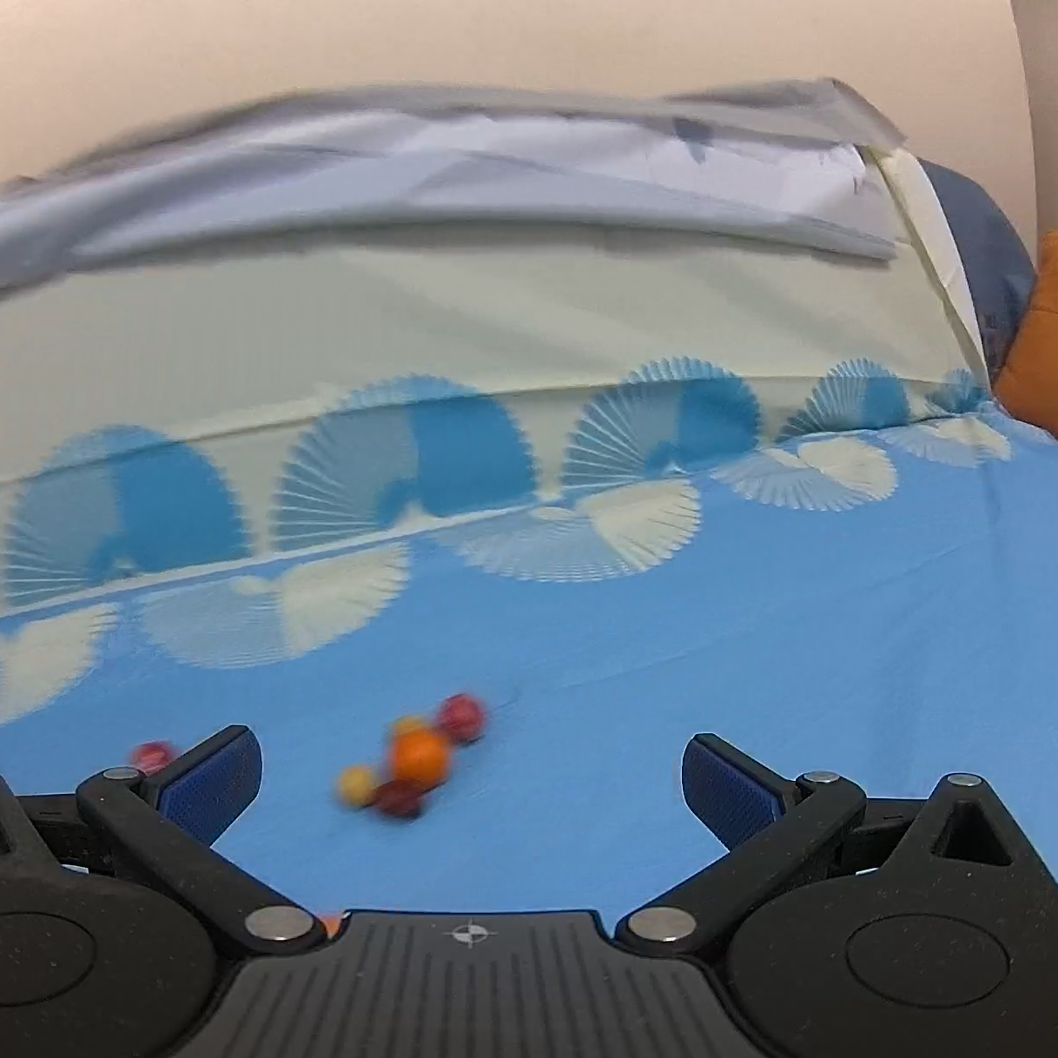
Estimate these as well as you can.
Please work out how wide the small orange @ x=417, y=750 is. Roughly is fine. I'd say 36 millimetres.
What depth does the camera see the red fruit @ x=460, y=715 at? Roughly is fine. I'd say 408 millimetres.
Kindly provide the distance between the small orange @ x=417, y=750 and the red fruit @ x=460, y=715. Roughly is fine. Best guess: 42 millimetres.
